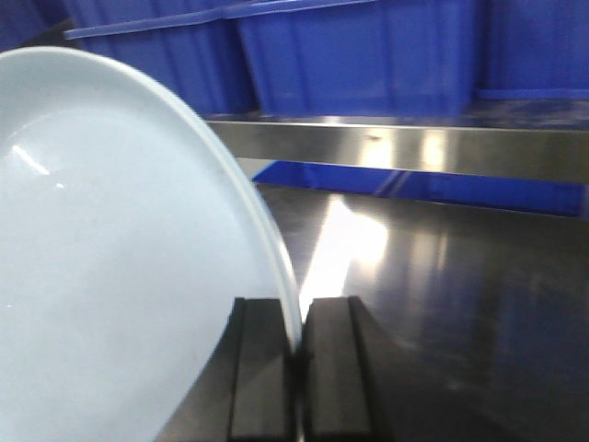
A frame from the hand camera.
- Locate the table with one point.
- [442, 275]
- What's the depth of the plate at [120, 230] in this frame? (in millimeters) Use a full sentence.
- From the lens, the plate at [120, 230] is about 150 mm away.
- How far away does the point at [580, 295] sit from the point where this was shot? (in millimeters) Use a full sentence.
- The point at [580, 295] appears at a camera distance of 441 mm.
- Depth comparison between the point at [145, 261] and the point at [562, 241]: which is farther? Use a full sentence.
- Of the point at [145, 261] and the point at [562, 241], the one with the larger depth is the point at [562, 241].
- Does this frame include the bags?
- no
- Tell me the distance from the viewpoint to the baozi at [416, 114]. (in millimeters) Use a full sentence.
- No baozi in view, so I can't say.
